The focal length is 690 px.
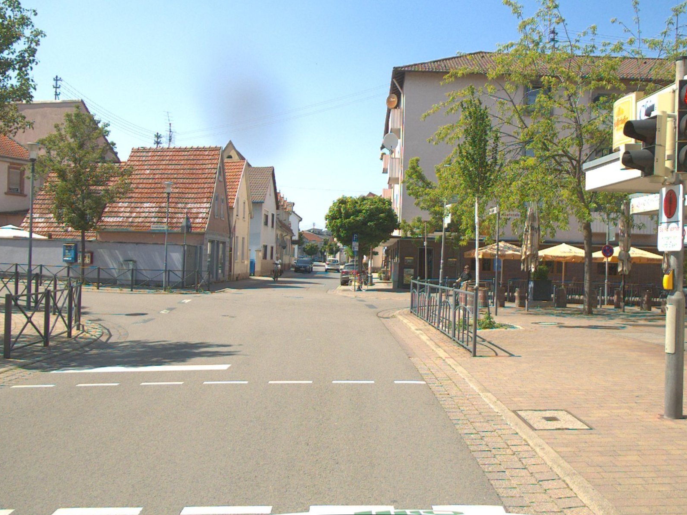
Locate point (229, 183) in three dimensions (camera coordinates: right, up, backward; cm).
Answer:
(-758, 471, -4660)

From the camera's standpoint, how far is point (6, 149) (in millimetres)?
47837

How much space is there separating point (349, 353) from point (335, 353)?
226mm

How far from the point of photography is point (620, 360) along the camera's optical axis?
9.83 metres

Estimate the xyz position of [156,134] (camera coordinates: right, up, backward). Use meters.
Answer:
(-16.69, 10.43, -62.62)

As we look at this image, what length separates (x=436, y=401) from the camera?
23.6 feet

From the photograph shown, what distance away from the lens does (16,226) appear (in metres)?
45.5

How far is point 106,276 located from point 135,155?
10.3 meters

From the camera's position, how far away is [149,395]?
7.63 meters

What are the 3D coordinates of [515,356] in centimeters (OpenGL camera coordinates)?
(259, -143, -1033)

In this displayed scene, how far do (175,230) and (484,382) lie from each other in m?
31.5

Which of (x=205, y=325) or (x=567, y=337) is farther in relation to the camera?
(x=205, y=325)

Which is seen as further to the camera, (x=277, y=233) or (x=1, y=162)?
(x=277, y=233)

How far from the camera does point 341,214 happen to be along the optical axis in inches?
1490

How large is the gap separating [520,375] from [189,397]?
408 cm

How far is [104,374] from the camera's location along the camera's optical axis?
917cm

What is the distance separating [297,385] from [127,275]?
27.5 m

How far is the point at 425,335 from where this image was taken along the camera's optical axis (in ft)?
44.8

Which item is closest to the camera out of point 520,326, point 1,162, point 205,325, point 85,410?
point 85,410

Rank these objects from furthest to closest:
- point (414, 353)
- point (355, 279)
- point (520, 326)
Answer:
point (355, 279), point (520, 326), point (414, 353)

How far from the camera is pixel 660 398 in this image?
279 inches

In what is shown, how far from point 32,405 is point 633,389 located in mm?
6397

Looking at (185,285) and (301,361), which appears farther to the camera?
(185,285)
